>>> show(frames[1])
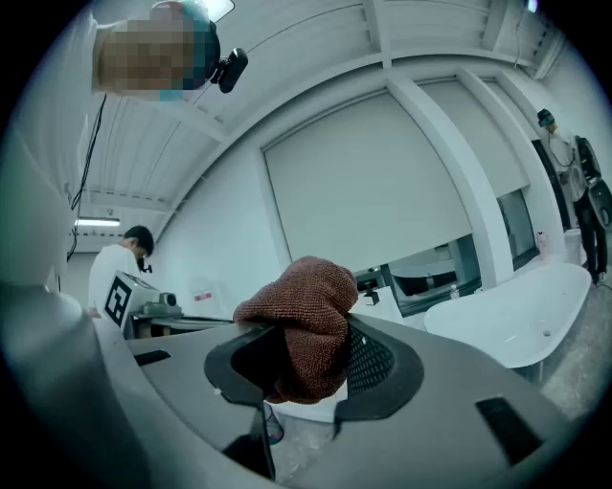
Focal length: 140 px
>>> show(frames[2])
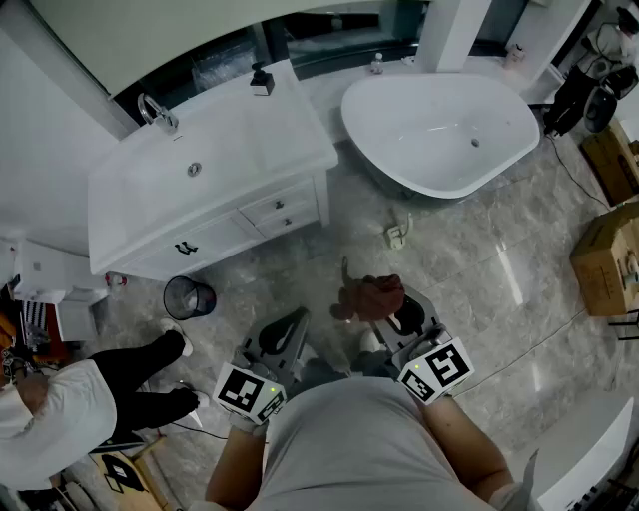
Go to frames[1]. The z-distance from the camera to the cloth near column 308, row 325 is 8 centimeters.
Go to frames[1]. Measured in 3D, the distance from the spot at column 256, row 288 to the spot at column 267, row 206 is 79 centimeters.
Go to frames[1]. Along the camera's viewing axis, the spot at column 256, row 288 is 132 centimeters out.
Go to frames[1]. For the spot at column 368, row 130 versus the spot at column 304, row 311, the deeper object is the spot at column 368, row 130.
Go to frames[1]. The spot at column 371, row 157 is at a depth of 101 centimeters.
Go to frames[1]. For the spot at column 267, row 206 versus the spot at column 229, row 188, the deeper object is the spot at column 229, row 188.
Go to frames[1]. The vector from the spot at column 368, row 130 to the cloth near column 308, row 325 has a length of 149 centimeters.
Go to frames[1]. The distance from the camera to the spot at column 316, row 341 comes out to 8 centimeters.
